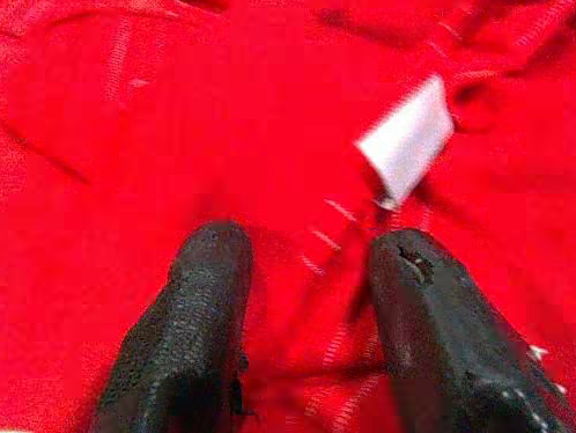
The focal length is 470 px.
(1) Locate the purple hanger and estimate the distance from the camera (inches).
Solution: This photo doesn't show any purple hanger.
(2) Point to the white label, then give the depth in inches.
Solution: 405,140, 3.9 inches
